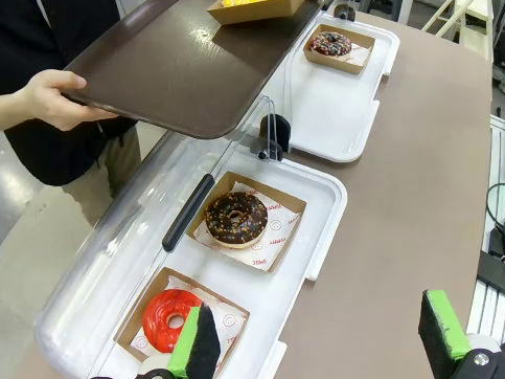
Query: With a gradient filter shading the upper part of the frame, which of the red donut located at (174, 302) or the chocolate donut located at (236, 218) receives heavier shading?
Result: The chocolate donut
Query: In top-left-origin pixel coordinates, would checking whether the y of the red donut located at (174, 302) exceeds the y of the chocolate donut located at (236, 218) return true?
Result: Yes
